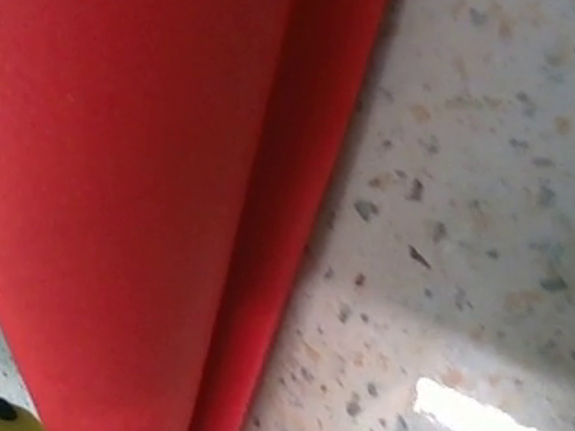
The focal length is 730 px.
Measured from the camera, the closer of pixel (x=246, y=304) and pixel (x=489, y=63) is pixel (x=489, y=63).
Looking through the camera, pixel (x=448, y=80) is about 0.11 m away.
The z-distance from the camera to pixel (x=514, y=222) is 0.10 m.
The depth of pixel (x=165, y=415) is 0.12 m.
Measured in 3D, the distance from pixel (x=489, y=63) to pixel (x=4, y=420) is 0.11 m.
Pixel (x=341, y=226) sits 0.12 m from the camera.
